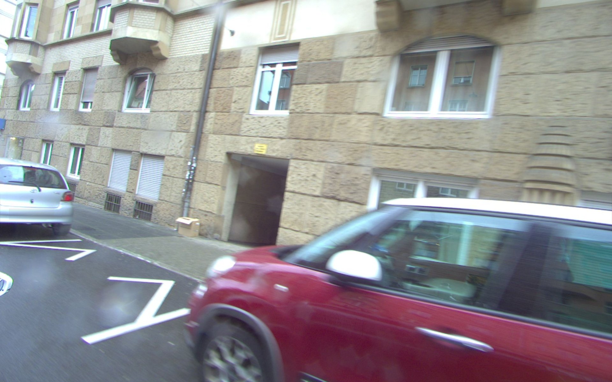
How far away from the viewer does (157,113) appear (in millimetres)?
10494

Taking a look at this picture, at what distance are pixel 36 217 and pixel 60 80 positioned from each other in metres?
12.8

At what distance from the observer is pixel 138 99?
40.3 ft

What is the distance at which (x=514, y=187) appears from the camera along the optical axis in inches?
206

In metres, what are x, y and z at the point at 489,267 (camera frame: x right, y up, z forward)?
(1.53, -0.55, 2.66)

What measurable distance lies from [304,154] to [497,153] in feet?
12.8

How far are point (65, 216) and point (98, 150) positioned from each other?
677 centimetres

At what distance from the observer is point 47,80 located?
50.5ft

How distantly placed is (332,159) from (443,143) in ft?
7.55

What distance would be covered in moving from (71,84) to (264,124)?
11.4 meters

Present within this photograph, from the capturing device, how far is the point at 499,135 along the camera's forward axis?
5431 mm

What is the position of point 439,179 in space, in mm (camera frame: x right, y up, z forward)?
(2531, 369, 6012)

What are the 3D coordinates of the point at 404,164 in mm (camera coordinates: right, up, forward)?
(1908, 669, 6211)

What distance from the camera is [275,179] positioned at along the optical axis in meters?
11.8

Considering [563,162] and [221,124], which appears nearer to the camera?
[563,162]

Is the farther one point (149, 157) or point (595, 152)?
point (149, 157)

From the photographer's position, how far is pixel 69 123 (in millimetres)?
13730

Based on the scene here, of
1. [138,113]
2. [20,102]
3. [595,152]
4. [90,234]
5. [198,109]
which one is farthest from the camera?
[20,102]

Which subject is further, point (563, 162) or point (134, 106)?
point (134, 106)

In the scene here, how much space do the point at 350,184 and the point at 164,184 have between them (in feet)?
20.8

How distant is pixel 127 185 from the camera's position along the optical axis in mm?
11144

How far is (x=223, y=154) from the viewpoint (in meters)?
8.78

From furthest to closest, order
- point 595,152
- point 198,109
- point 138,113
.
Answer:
1. point 138,113
2. point 198,109
3. point 595,152
